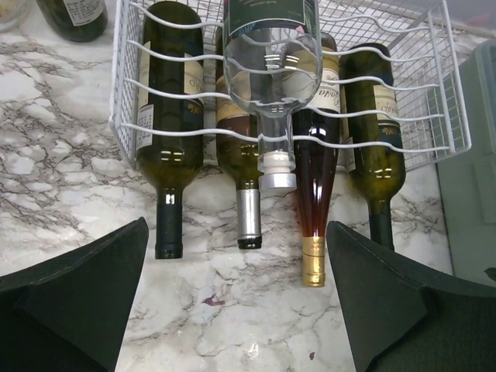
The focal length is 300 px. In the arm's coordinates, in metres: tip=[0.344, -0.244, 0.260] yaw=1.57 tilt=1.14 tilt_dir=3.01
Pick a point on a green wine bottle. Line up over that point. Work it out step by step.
Green wine bottle: pixel (169, 160)
Where the gripper would land: (191, 251)
Offset right in the picture ≈ -0.034 m
Offset up in the picture ≈ 0.089 m
Picture right, in the arm's axes = (cos(yaw), sin(yaw)) = (cos(1.57), sin(1.57)) = (0.001, 1.000)
Picture up, in the arm's axes = (-sin(yaw), cos(yaw)) = (-1.000, 0.001)
Move = offset right × picture right + offset up × picture up = -0.034 × (0.001, 1.000) + 0.089 × (-1.000, 0.001) = (-0.089, -0.034) m
Goal = tip + move = (0.344, -0.244) + (-0.089, -0.034) = (0.255, -0.278) m
Distance to move = √((-0.089)² + (-0.034)²) = 0.095 m
Lined up to begin with (within 0.02 m)? 0.095 ≥ 0.02, so no
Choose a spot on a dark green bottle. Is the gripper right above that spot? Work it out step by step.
Dark green bottle: pixel (80, 21)
Where the gripper would land: (191, 251)
Offset right in the picture ≈ -0.148 m
Offset up in the picture ≈ 0.260 m
Picture right, in the arm's axes = (cos(yaw), sin(yaw)) = (cos(1.57), sin(1.57)) = (0.001, 1.000)
Picture up, in the arm's axes = (-sin(yaw), cos(yaw)) = (-1.000, 0.001)
Move = offset right × picture right + offset up × picture up = -0.148 × (0.001, 1.000) + 0.260 × (-1.000, 0.001) = (-0.260, -0.148) m
Goal = tip + move = (0.344, -0.244) + (-0.260, -0.148) = (0.084, -0.392) m
Distance to move = √((-0.260)² + (-0.148)²) = 0.299 m
Lined up (within 0.02 m)? 0.299 ≥ 0.02, so no
